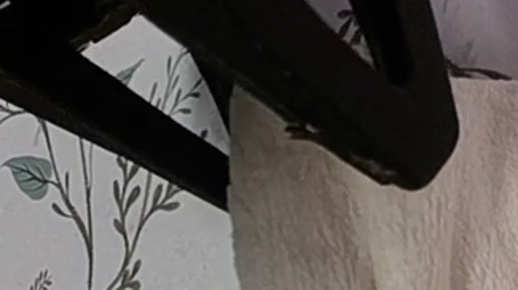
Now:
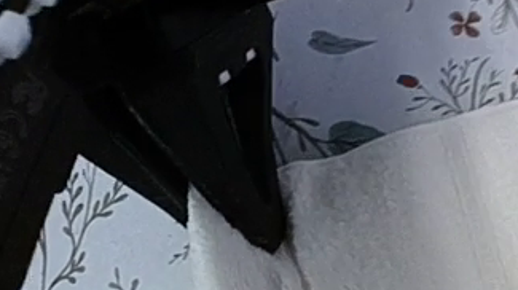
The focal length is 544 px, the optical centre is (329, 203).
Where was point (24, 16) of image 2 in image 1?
moved
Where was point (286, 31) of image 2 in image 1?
out of view
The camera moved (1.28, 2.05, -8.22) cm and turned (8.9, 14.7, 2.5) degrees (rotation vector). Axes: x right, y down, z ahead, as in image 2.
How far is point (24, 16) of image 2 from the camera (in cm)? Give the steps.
Match in image 1: it moved, so can't triangulate
Estimated depth ≈ 7.6 cm
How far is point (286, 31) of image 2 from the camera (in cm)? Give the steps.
Match in image 1: out of view, so can't triangulate
Estimated depth ≈ 22.1 cm
